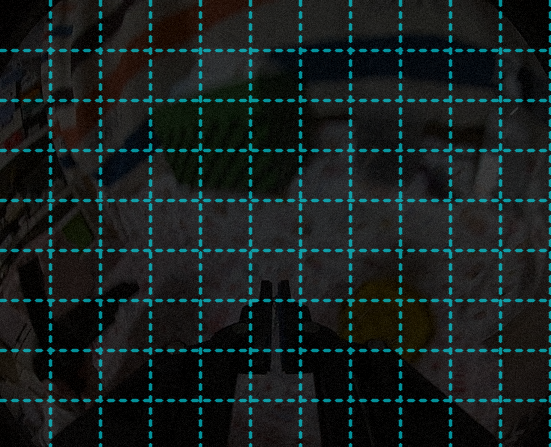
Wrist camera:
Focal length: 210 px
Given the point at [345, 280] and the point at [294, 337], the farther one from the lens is the point at [345, 280].
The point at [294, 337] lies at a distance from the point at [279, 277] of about 0.240 m.
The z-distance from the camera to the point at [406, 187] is 0.209 m.
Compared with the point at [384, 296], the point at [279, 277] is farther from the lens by 0.084 m.
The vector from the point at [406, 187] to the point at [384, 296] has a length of 0.138 m.
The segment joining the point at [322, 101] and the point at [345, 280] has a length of 0.261 m.
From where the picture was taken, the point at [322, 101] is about 0.250 m away.
